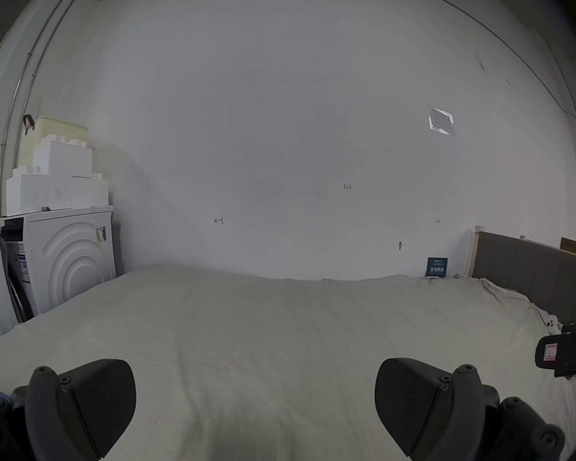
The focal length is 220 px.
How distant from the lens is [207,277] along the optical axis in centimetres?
92.5

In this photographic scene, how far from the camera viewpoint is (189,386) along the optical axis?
29.9 cm

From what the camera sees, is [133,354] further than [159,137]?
No

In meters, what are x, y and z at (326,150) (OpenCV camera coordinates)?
(0.202, -0.404, 1.062)

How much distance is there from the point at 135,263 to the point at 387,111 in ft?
5.53

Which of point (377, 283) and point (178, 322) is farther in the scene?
point (377, 283)

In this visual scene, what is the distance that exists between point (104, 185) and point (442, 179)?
6.373ft

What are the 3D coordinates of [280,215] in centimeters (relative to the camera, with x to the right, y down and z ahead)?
(-3.6, -7.4, 108.0)

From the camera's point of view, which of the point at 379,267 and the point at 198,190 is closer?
the point at 198,190

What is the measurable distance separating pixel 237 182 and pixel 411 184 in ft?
3.08

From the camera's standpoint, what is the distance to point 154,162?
3.316 ft

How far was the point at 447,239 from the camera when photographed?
1.15 meters

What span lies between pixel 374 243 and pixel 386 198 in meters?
0.25

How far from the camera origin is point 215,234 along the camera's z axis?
1.07 m

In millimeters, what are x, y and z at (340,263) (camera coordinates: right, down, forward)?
(276, 168, 1113)

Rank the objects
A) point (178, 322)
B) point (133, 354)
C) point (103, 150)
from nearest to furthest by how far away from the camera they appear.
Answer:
point (133, 354), point (178, 322), point (103, 150)

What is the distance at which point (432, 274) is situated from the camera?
1.17m

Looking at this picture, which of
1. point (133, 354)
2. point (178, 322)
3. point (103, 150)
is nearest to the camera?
point (133, 354)

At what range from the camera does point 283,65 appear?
39.27 inches

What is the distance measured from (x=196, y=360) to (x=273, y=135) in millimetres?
1008

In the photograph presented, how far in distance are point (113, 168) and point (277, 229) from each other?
3.433ft

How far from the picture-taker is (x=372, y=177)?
1.09m

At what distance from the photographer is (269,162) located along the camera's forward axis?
1051 mm
